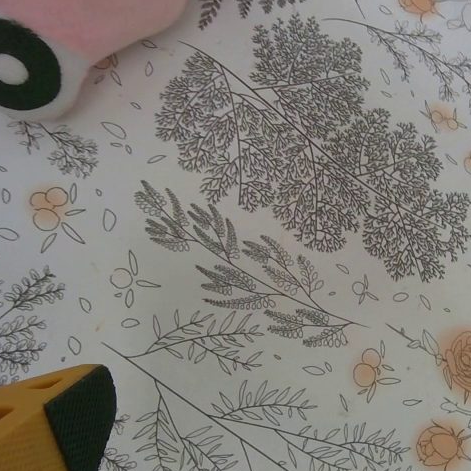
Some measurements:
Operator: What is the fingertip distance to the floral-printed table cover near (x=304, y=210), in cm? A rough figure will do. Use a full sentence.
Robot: From the end effector fingertips to the floral-printed table cover it is 9cm.
